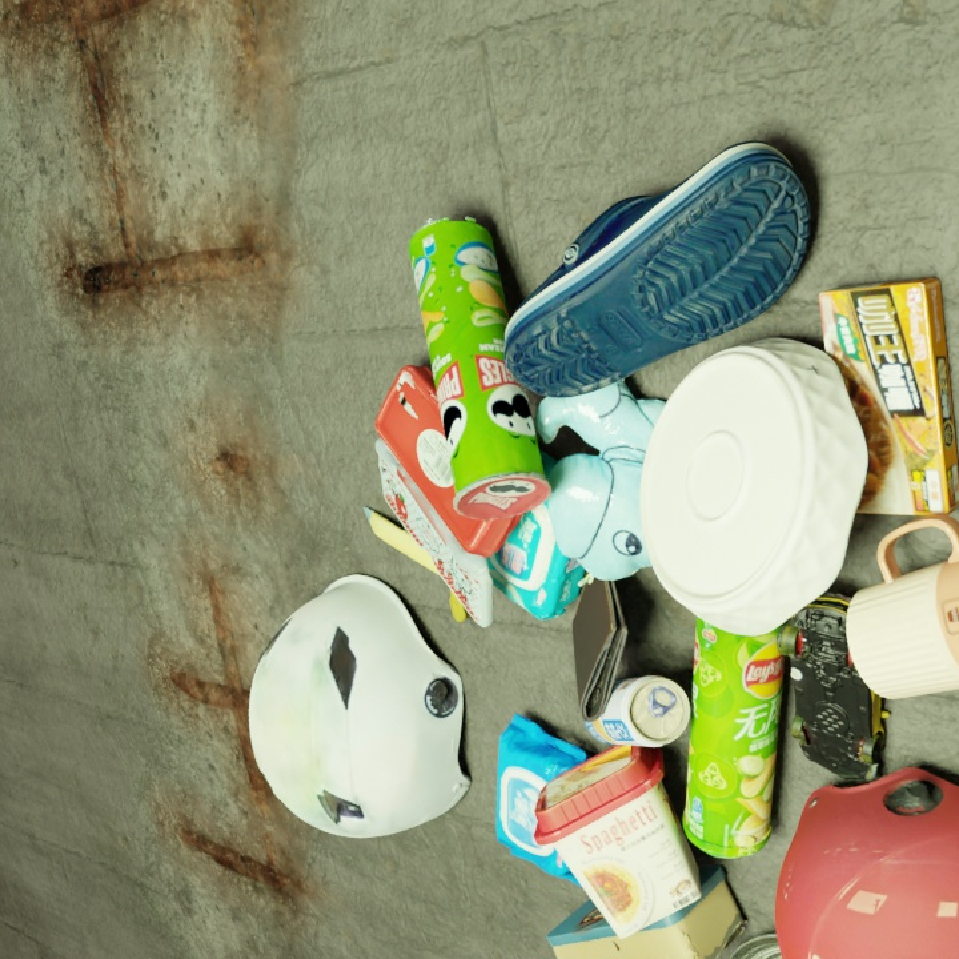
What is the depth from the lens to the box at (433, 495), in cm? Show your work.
Edge pixels: (376, 417), (491, 617)
Physical size parallel to the image plane ≈ 19.5 cm
Size in the image = √((491 - 376)² + (617 - 417)²) = 231 px
Focal length ≈ 1220 px
Depth = focal length · physical size / size in the image = 1220 · 19.5 / 231 = 103.0 cm
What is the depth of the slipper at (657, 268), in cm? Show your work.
Edge pixels: (505, 353), (811, 203)
Physical size parallel to the image plane ≈ 23.9 cm
Size in the image = √((811 - 505)² + (353 - 203)²) = 341 px
Depth = focal length · physical size / size in the image = 1220 · 23.9 / 341 = 85.5 cm
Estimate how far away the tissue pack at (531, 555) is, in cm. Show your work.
Edge pixels: (511, 530), (564, 613)
Physical size parallel to the image plane ≈ 8.2 cm
Size in the image = √((564 - 511)² + (613 - 530)²) = 98 px
Depth = focal length · physical size / size in the image = 1220 · 8.2 / 98 = 102.1 cm
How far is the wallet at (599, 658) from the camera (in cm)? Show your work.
Edge pixels: (594, 580), (602, 713)
Physical size parallel to the image plane ≈ 10.7 cm
Size in the image = √((602 - 594)² + (713 - 580)²) = 133 px
Depth = focal length · physical size / size in the image = 1220 · 10.7 / 133 = 98.2 cm
